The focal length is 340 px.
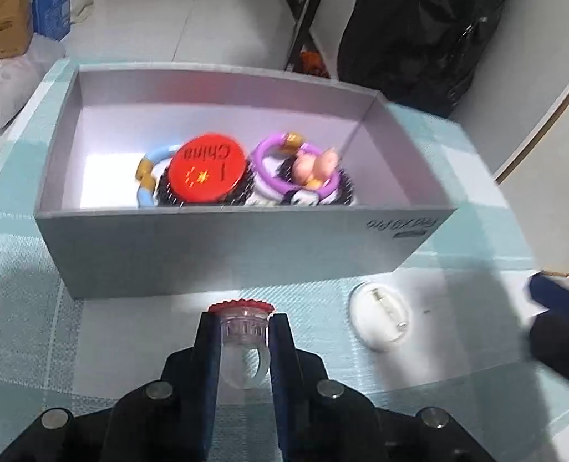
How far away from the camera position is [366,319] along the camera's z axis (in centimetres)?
17.5

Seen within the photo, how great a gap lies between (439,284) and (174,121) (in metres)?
0.20

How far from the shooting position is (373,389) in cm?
15.5

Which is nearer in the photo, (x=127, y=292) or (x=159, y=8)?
(x=127, y=292)

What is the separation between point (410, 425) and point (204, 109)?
0.581ft

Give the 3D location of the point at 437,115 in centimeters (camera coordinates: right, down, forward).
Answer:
(25.7, -18.9, 50.4)

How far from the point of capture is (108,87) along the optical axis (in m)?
0.15

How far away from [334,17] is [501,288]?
119.4 cm

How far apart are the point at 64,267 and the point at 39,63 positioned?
3.247ft

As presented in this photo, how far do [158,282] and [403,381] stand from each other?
0.13 m

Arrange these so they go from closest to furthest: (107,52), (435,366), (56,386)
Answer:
(56,386) → (435,366) → (107,52)

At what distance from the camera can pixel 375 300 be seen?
0.18m

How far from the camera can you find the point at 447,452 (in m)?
0.06

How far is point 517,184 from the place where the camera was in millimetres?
477

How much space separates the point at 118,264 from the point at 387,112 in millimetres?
175

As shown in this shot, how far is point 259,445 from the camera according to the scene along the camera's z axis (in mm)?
124

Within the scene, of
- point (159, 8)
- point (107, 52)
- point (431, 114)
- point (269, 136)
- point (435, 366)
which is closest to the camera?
point (435, 366)

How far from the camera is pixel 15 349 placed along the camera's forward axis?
4.23 inches

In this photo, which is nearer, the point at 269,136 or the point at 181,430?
the point at 181,430

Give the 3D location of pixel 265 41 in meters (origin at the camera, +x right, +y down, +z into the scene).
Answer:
(-0.060, -0.810, 1.305)

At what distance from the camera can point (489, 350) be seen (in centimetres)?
19.2

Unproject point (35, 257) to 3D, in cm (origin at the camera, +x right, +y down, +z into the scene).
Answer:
(-12.0, 1.2, 13.4)

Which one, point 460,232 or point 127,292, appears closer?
point 127,292
